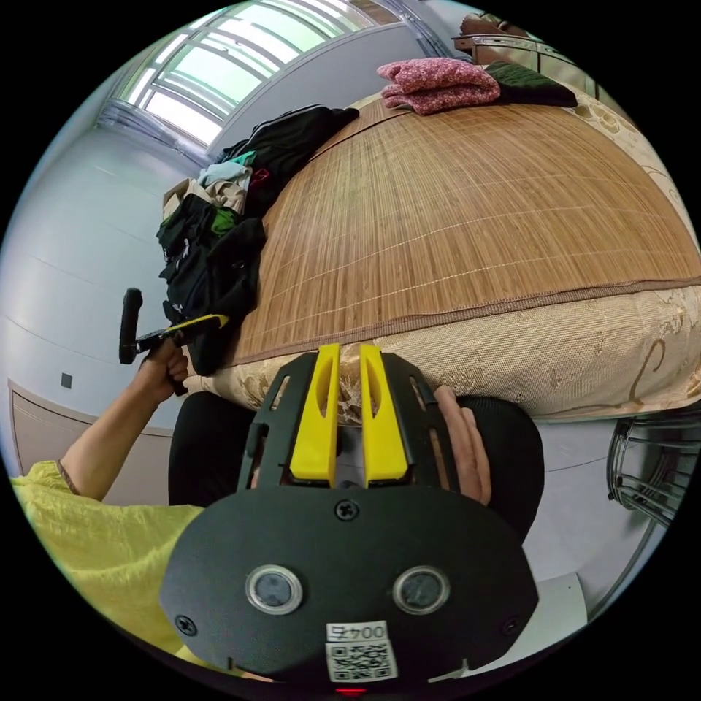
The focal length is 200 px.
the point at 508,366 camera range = 7 inches
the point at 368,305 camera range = 12 inches
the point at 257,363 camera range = 17 inches
